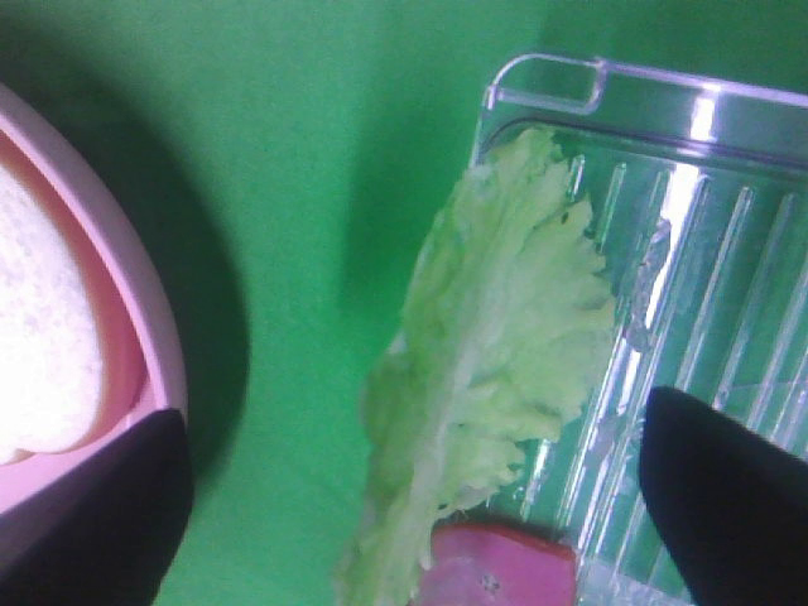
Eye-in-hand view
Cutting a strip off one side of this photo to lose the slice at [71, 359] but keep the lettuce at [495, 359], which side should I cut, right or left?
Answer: left
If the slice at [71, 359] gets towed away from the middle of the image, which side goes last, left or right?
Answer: right
